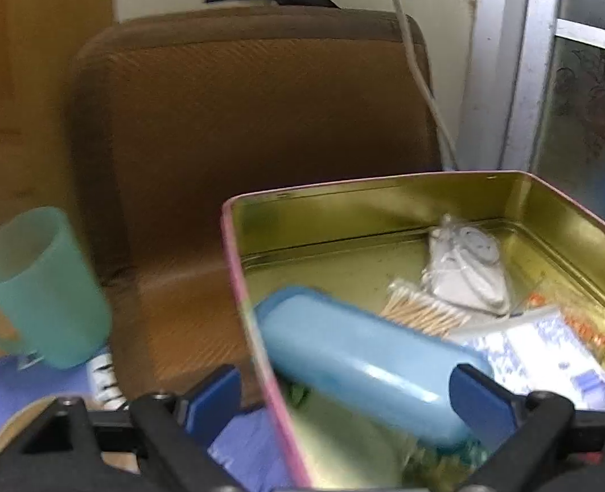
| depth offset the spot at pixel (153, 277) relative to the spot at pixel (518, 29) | -3.2 inches |
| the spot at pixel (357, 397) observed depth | 7.5 inches |
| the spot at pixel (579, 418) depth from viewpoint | 3.0 inches |
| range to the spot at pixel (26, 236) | 10.6 inches |
